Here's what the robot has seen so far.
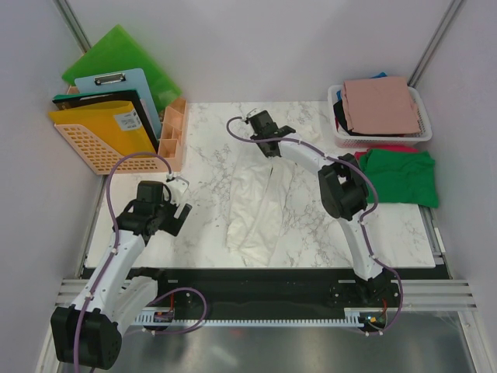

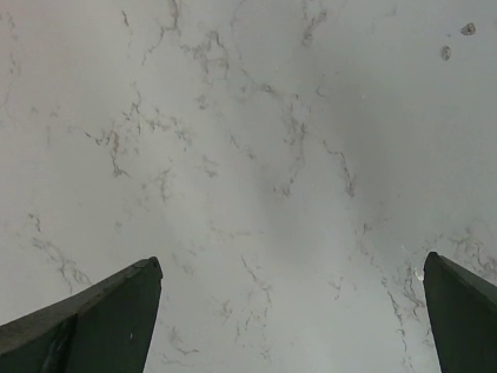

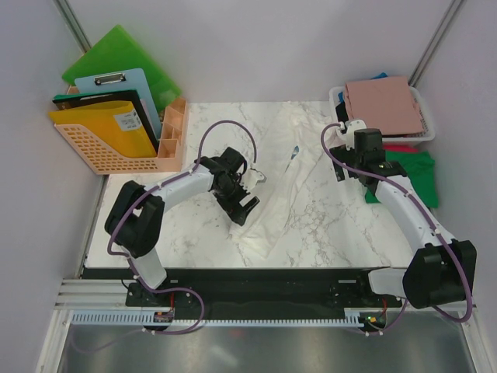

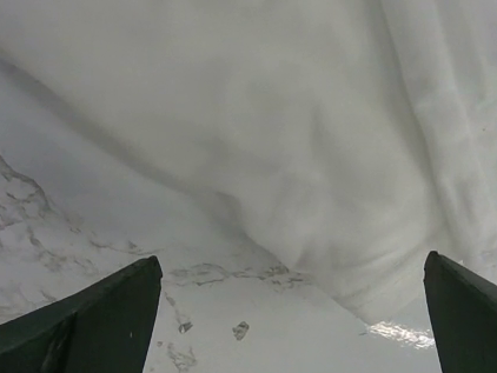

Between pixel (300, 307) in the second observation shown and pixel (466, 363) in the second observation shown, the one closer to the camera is pixel (466, 363) in the second observation shown.
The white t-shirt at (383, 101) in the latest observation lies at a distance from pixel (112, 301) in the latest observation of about 0.110 metres.
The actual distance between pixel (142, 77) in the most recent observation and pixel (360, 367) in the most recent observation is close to 0.178 metres.
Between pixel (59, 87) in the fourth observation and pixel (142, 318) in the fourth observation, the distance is 0.074 metres.
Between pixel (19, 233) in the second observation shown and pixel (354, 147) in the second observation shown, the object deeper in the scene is pixel (19, 233) in the second observation shown.
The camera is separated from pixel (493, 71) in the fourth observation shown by 0.140 metres.
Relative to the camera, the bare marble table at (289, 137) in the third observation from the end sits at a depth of 0.217 metres.
